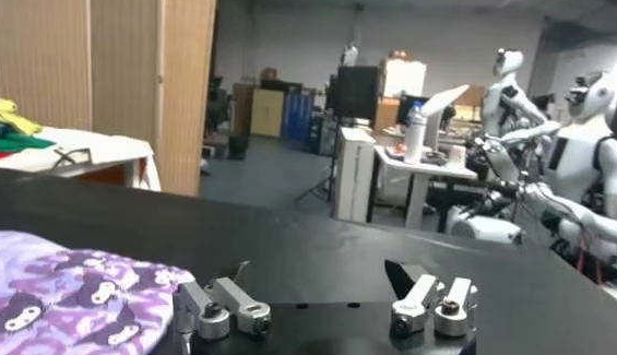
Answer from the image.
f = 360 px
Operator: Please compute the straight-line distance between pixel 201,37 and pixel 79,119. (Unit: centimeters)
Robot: about 99.6 cm
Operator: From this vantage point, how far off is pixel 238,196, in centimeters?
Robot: about 349.8 cm
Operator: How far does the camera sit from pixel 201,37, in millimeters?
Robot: about 2568 mm
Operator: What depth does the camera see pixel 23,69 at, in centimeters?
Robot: about 212.5 cm
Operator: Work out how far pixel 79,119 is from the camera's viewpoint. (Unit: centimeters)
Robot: about 233.1 cm
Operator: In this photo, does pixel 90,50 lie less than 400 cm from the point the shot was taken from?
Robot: yes
